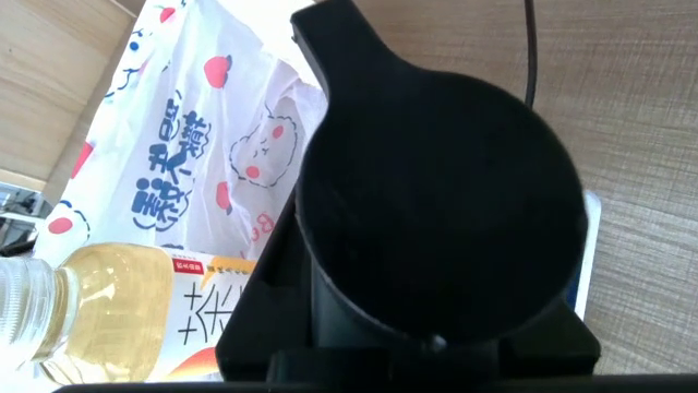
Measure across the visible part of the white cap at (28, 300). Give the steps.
True size ≈ 3.7 cm
Endpoints: (28, 258), (28, 360)
Size in pixels = 360 - 258 = 102 px
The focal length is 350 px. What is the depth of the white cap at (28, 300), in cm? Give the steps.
Distance = focal length × true size / size in pixels = 350 × 3.7 / 102 = 12.7 cm
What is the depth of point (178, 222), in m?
0.299
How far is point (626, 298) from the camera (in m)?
0.173
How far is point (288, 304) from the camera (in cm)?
7.8
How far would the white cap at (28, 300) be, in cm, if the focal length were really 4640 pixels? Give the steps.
Distance = focal length × true size / size in pixels = 4640 × 3.7 / 102 = 168.3 cm
